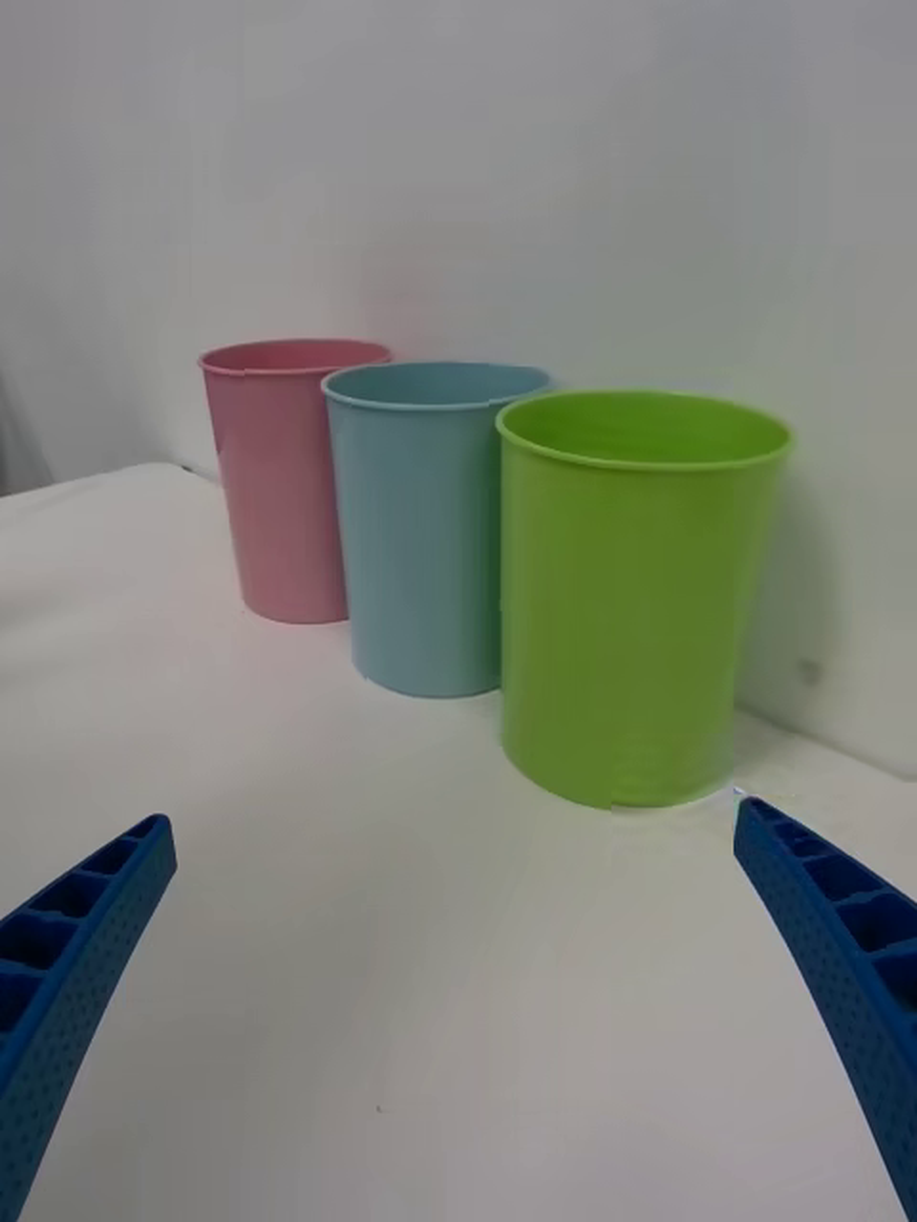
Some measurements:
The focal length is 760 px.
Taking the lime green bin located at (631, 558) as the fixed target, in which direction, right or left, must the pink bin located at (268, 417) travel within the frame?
right
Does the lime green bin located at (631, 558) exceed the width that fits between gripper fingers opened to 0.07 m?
Yes
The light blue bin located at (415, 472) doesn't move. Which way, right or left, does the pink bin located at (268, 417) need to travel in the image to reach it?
right
